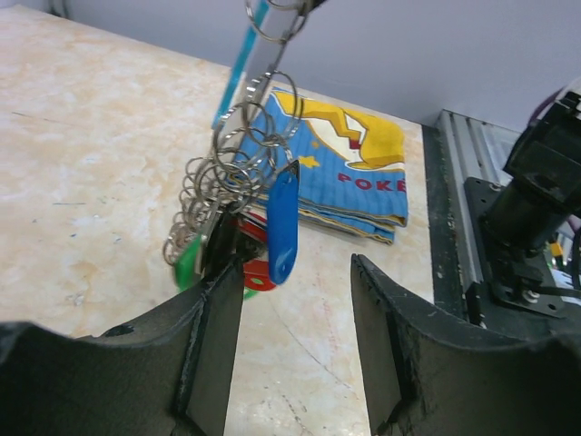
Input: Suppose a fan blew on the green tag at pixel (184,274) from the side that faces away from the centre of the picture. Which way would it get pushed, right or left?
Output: Right
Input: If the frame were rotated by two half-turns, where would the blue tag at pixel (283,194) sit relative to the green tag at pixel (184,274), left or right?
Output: Right
